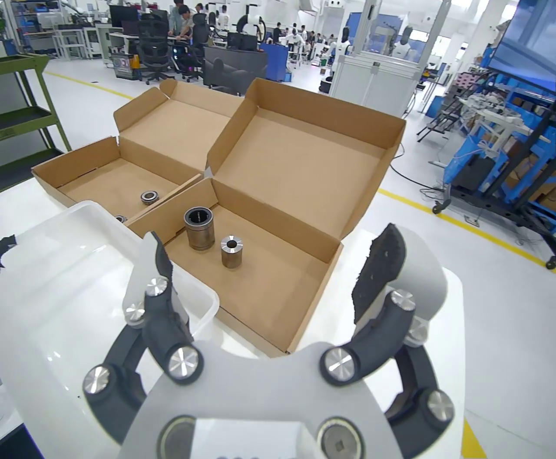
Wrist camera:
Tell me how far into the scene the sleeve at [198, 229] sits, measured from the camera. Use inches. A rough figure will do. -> Approx. 14 in
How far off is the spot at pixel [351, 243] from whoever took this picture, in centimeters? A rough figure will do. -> Approx. 46 cm
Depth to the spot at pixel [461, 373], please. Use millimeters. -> Approx. 296 mm
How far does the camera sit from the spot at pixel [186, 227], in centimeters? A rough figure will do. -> Approx. 37 cm
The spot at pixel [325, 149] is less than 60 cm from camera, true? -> Yep
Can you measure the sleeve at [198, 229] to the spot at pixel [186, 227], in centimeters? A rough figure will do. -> Approx. 2 cm
